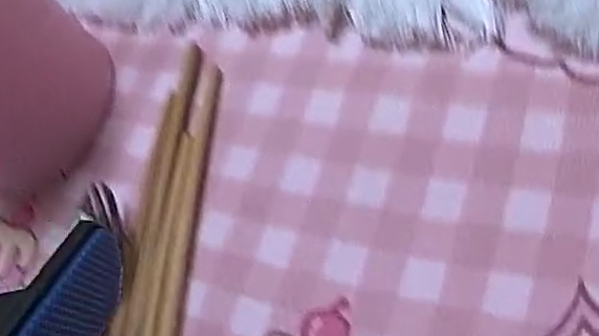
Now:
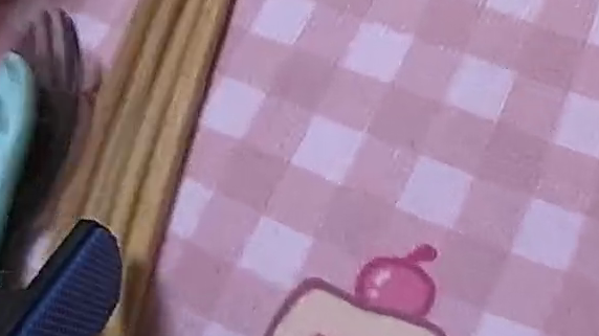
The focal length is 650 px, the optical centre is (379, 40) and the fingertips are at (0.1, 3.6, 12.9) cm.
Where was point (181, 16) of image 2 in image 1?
[175, 172]
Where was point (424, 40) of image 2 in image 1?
[330, 160]
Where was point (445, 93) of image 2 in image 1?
[346, 194]
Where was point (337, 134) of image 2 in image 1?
[281, 235]
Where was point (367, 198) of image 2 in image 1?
[303, 274]
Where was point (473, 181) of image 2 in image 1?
[369, 251]
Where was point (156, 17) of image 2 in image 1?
[159, 176]
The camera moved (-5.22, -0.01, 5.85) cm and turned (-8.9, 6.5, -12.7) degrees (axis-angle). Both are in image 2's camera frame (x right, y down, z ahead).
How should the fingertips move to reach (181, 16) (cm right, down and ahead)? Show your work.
Match in image 1: (175, 172)
Lens distortion: too large to triangulate
Depth by eye ≈ 15.2 cm
Right of the camera ≈ -4.8 cm
Down from the camera ≈ -0.6 cm
Offset = (right, down, depth) - fingertips = (-4.8, -0.6, 15.2) - (0.1, 3.6, 12.9) = (-4.9, -4.2, 2.3) cm
Between the fingers? no
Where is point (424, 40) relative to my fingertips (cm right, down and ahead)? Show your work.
Match in image 1: (330, 160)
Lens distortion: small
With the camera's turn undone = (330, 160) rotated by (8.9, -6.5, 12.7) degrees = (242, 38)
Parallax in x = 242 - 424 = -182 px
Pixels from centre = 242 - 379 = -137 px
Depth = (focal length * move right - pixels from centre * move ahead) / parallax = (650 * (-5.22) - (-137) * 5.85) / (-182) = (-3393 - (-801.45)) / (-182) = -2591.55 / (-182) = 14.2 cm
Right of the camera = (x - centre x) * depth / focal length = (424 - 379) * 14.2 / 650 = 1.0 cm
Down from the camera = (y - centre y) * depth / focal length = (40 - 40) * 14.2 / 650 = 0.0 cm
Offset = (right, down, depth) - fingertips = (1.0, 0.0, 14.2) - (0.1, 3.6, 12.9) = (0.9, -3.6, 1.3) cm
Between the fingers? no
